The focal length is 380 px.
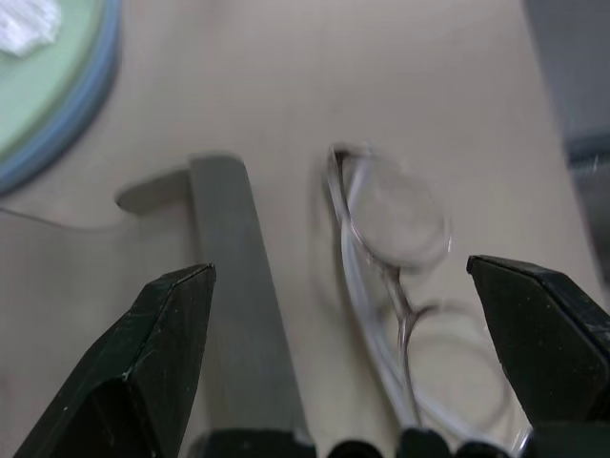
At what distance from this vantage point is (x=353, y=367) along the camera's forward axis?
140 mm

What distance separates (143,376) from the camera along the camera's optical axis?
0.200ft

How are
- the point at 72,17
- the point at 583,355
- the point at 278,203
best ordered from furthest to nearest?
the point at 72,17
the point at 278,203
the point at 583,355

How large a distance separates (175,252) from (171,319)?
0.322 ft

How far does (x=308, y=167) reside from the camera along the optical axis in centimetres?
17.2

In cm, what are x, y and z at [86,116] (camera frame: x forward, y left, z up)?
(19.7, 11.6, 6.1)

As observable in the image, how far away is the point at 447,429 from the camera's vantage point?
0.13 meters

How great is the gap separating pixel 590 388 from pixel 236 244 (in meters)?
0.11

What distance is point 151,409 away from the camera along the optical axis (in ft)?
0.20

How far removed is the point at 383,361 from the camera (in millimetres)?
139

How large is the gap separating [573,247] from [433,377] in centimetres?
7.3

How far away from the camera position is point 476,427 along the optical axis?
0.422 ft

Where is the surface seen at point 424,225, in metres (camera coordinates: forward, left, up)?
(0.154, -0.049, 0.002)

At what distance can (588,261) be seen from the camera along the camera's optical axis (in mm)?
139

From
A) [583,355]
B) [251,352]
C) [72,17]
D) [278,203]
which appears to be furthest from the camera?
[72,17]

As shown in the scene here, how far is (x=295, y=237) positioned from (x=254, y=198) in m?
0.03

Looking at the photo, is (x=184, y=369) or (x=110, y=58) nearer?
(x=184, y=369)

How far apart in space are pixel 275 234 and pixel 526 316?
0.342 feet

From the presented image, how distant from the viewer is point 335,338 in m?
0.14

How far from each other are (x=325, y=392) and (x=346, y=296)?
0.121ft

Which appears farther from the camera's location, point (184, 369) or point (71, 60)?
point (71, 60)

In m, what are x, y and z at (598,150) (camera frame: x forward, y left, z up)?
(0.153, -0.121, 0.033)

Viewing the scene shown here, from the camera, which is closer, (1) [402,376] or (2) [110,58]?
(1) [402,376]
